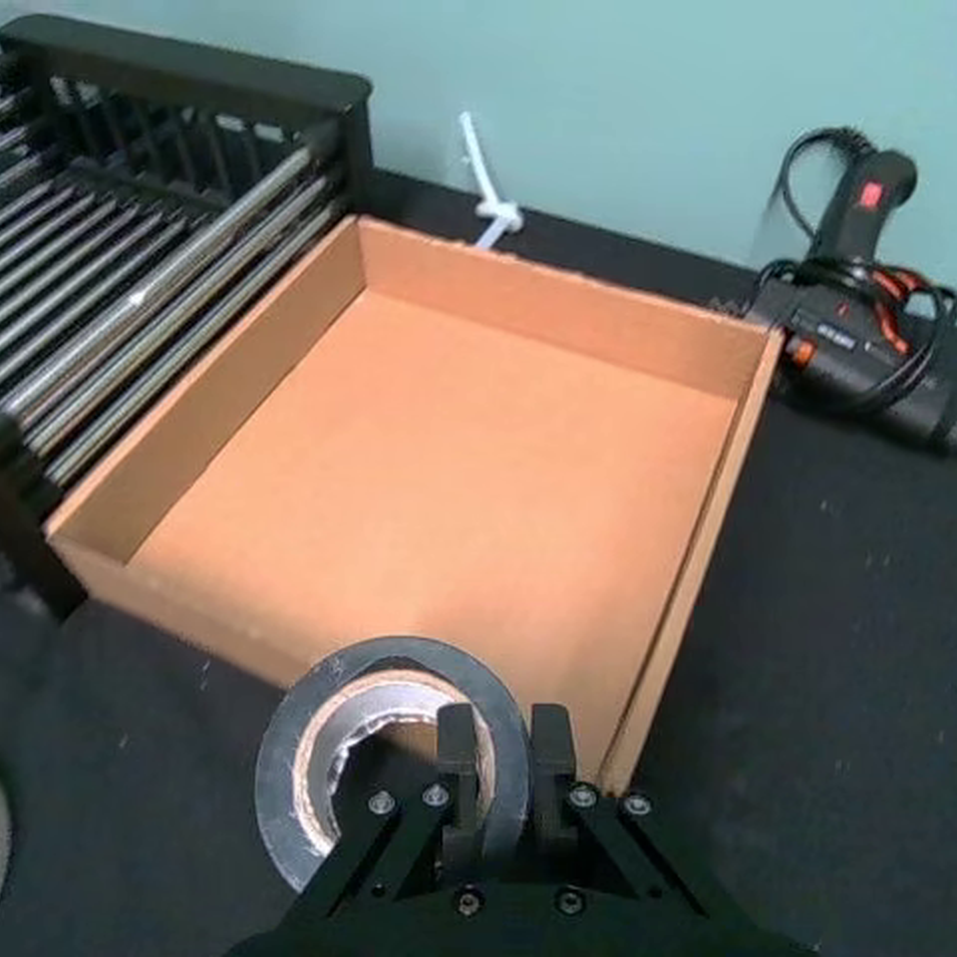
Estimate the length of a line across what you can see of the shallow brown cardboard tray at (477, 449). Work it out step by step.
Real size ≈ 20.1 cm
Edge pixels: (167, 393), (705, 565)
Size in the image = sqrt((705 - 167)^2 + (565 - 393)^2) = 565 px
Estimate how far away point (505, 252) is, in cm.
41.3
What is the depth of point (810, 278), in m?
0.322
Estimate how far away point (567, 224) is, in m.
0.427
